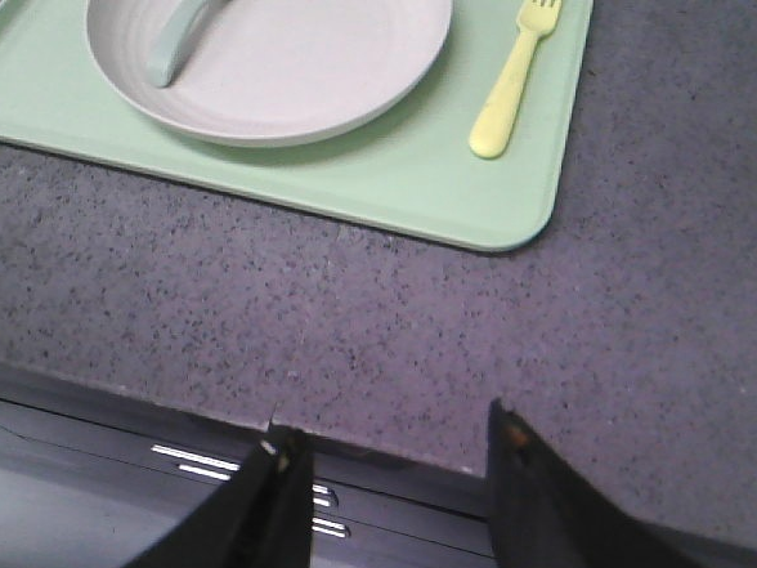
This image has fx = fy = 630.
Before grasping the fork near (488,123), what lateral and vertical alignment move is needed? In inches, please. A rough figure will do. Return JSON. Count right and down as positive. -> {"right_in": 2, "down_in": -1}
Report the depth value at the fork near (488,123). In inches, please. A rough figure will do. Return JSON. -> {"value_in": 15}
